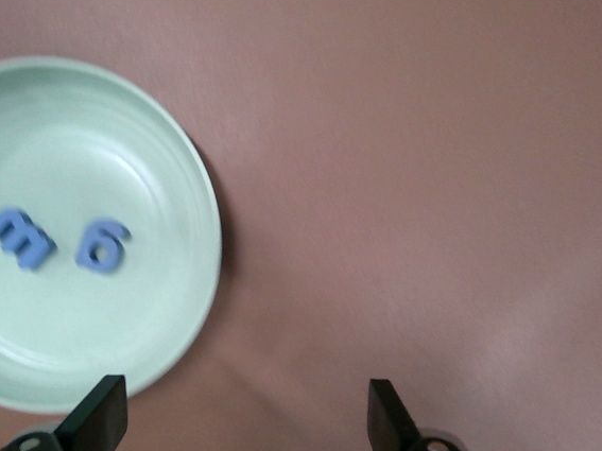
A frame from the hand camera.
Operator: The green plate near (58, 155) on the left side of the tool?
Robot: yes
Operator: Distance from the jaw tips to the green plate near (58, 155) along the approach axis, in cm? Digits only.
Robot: 10
